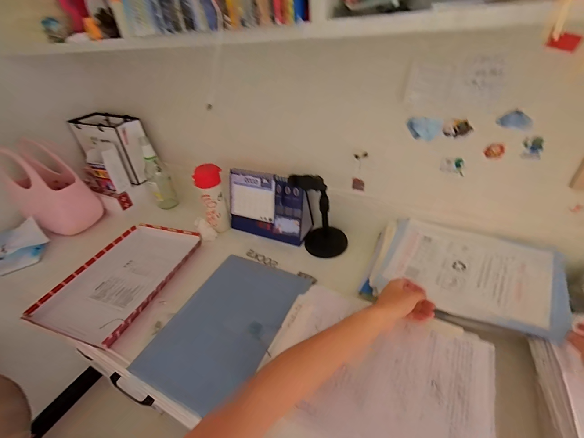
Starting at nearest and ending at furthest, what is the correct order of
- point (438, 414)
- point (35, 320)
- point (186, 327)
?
point (438, 414) → point (186, 327) → point (35, 320)

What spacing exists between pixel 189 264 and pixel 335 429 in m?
0.500

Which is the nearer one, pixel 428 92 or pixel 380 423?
pixel 380 423

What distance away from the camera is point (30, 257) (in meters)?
0.772

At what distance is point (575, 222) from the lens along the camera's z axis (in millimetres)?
517

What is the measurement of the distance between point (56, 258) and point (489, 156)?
1115 mm

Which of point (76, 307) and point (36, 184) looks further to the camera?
point (36, 184)

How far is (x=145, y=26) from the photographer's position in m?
0.488

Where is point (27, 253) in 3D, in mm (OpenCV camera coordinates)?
(-725, 96, 771)

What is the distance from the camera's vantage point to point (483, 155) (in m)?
0.535

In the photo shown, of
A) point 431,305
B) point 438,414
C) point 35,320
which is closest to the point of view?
point 438,414

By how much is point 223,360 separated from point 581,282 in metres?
0.678

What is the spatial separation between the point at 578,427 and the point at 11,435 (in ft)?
3.595

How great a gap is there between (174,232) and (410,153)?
2.098 ft

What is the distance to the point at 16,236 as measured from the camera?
790 mm

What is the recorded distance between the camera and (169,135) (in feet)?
2.578

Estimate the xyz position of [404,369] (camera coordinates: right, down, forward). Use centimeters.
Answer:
(16.6, 22.3, 41.6)

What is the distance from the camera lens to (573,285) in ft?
1.708

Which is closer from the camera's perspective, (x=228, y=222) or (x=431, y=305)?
(x=431, y=305)

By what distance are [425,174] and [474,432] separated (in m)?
0.445

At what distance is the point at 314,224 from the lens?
81.2cm

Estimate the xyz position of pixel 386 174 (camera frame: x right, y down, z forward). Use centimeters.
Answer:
(21.5, -10.1, 64.3)

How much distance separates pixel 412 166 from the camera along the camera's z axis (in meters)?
0.608
